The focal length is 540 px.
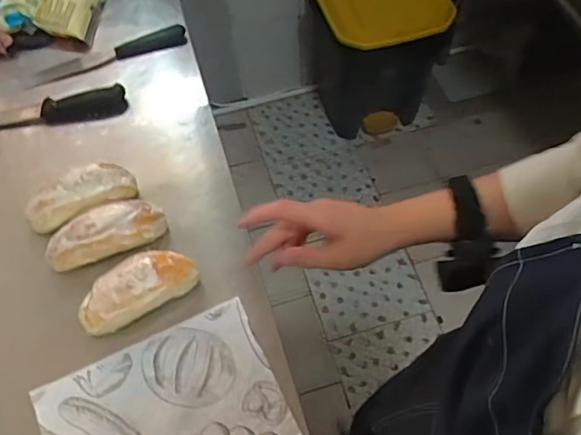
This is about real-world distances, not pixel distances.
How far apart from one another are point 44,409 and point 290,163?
47.70 inches

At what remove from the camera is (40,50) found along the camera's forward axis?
0.928m

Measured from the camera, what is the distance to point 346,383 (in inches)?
53.98

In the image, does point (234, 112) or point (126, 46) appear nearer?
point (126, 46)

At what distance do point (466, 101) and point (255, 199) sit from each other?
0.803 metres

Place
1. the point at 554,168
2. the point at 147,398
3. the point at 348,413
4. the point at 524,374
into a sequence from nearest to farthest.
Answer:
the point at 524,374
the point at 554,168
the point at 147,398
the point at 348,413

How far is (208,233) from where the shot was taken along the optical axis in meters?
0.720

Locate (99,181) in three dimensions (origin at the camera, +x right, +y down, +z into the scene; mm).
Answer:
(-251, -48, 716)

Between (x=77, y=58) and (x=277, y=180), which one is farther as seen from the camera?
(x=277, y=180)

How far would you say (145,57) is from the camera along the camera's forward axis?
2.899 feet

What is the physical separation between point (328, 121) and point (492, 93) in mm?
549

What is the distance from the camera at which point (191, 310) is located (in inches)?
26.94

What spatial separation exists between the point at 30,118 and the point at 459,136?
1398 millimetres

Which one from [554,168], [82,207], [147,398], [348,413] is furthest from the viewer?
[348,413]

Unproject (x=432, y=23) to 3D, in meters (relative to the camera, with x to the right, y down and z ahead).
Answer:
(0.397, -0.543, 1.522)

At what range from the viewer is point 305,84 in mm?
1864

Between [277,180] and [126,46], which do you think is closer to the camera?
[126,46]

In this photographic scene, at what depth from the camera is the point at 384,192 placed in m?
1.707

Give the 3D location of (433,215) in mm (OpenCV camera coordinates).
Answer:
(133, -2, 508)

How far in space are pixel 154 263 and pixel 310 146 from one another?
1.178m

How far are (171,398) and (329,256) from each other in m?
0.259

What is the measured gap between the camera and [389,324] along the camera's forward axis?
1.453m

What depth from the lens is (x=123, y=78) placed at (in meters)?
0.851
